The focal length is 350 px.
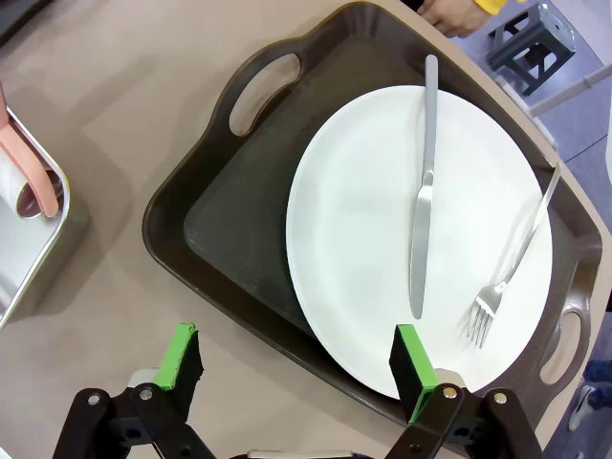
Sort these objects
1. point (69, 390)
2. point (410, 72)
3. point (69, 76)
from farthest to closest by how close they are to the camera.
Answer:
point (410, 72), point (69, 76), point (69, 390)

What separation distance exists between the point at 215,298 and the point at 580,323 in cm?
38.2

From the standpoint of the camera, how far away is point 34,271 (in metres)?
0.158

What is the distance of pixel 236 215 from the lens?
0.237 m

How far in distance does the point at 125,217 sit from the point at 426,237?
225 mm

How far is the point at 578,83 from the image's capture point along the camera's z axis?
1143mm

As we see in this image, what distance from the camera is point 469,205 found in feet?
0.881

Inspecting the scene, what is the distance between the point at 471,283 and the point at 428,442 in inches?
8.57

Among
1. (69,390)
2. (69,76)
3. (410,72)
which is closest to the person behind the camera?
(69,390)

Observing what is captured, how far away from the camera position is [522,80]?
1409mm

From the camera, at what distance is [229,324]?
0.233 meters

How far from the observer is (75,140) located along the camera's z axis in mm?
223

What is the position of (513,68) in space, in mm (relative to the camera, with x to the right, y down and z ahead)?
(1033, -839, 1380)

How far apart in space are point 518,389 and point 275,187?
0.969ft

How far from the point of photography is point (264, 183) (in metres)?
0.246

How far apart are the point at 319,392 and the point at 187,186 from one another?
17.6 centimetres

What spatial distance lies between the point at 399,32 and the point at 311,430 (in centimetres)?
34.7

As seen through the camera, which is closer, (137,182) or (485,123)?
(137,182)

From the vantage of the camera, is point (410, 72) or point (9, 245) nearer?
point (9, 245)

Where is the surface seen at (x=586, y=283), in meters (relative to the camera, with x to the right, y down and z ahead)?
(0.312, 0.054, 0.295)

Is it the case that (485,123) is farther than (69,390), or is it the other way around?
(485,123)

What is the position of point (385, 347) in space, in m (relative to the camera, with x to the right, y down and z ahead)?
(0.056, 0.080, 0.235)

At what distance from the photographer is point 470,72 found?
0.309m
